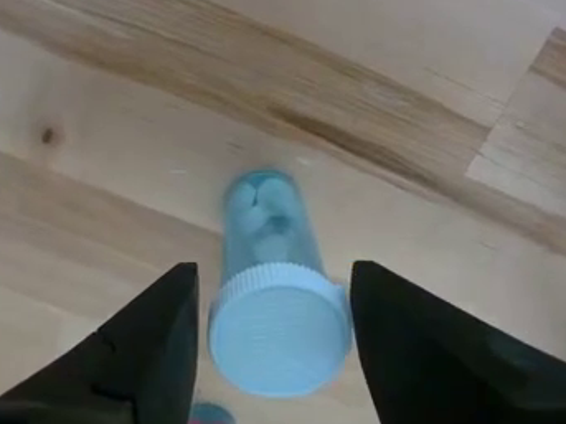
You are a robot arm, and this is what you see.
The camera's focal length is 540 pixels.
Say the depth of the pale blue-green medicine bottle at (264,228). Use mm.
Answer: approx. 123 mm
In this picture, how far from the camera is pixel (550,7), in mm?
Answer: approx. 130 mm
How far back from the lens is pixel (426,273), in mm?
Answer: approx. 160 mm
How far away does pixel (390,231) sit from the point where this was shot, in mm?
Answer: approx. 154 mm
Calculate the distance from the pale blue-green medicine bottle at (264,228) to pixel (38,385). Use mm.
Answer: approx. 70 mm
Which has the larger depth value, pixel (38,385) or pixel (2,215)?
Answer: pixel (2,215)
